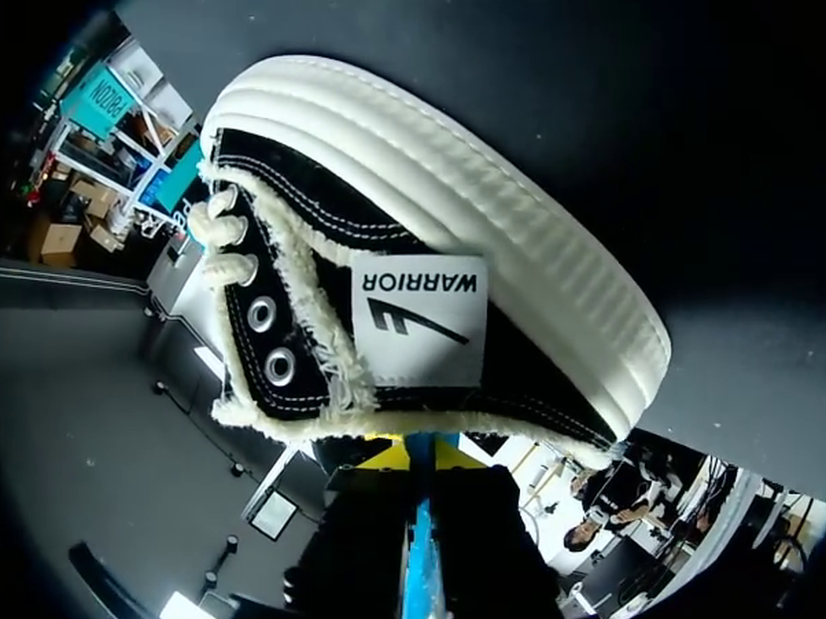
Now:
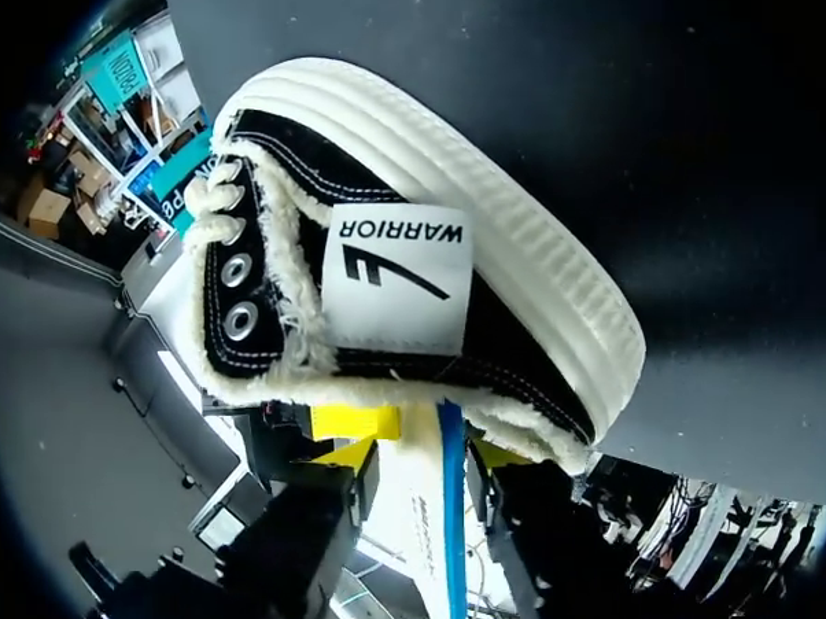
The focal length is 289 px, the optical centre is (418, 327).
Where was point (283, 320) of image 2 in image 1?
[323, 368]
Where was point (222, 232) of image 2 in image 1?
[237, 274]
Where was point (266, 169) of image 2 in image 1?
[265, 202]
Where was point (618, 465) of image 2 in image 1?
hidden
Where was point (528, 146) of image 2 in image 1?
[546, 156]
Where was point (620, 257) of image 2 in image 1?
[648, 270]
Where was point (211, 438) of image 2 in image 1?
hidden
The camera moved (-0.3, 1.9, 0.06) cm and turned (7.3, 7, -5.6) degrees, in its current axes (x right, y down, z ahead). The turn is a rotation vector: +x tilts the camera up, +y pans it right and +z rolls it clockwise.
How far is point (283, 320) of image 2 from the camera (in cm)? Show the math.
Same point in image 1: (323, 368)
Lens distortion: too large to triangulate
Depth by eye: about 7.0 cm
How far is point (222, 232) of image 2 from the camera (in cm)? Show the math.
Same point in image 1: (237, 274)
Lens distortion: too large to triangulate
Depth by eye: about 7.8 cm
